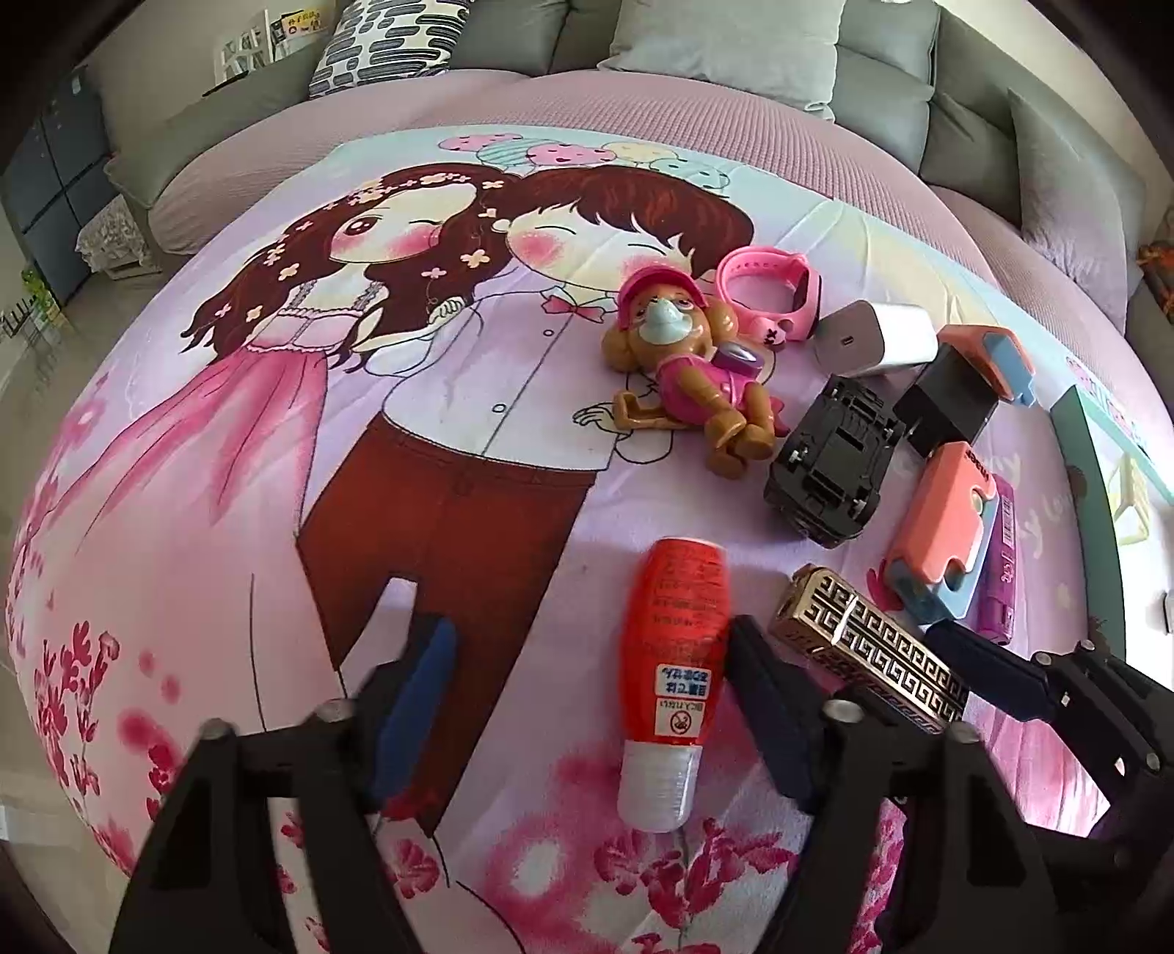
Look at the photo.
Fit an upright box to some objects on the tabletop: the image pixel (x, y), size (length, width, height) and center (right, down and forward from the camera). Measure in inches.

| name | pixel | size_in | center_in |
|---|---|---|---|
| red glue bottle | [674, 638] | [2.9, 1.0, 0.7] | [0.8, 2.0, 4.0] |

